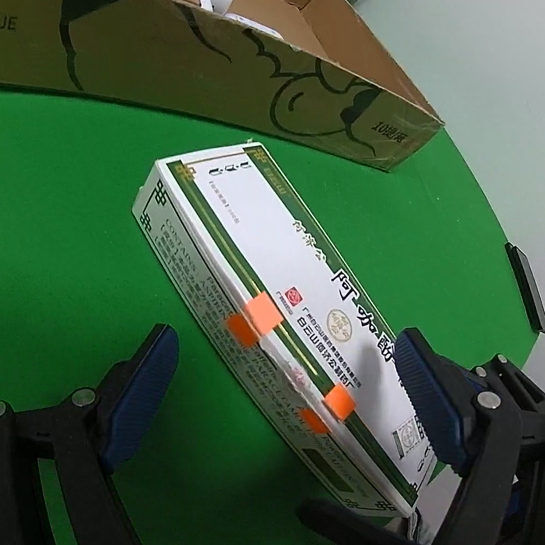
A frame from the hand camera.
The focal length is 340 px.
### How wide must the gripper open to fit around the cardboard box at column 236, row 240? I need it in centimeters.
Looks like 6.8 centimeters.

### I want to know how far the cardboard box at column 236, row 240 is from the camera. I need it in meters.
Its depth is about 0.123 meters.

